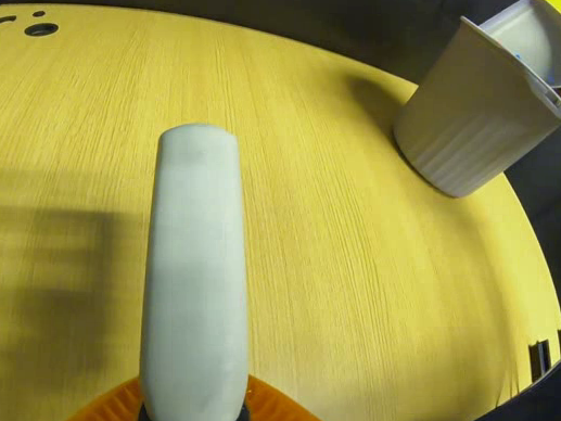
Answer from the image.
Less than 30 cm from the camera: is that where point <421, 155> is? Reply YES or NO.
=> NO
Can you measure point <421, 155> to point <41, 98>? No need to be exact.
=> 51 cm
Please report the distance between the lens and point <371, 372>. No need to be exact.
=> 28 cm
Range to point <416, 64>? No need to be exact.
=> 70 cm
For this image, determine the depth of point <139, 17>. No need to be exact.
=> 51 cm
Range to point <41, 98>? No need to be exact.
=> 32 cm
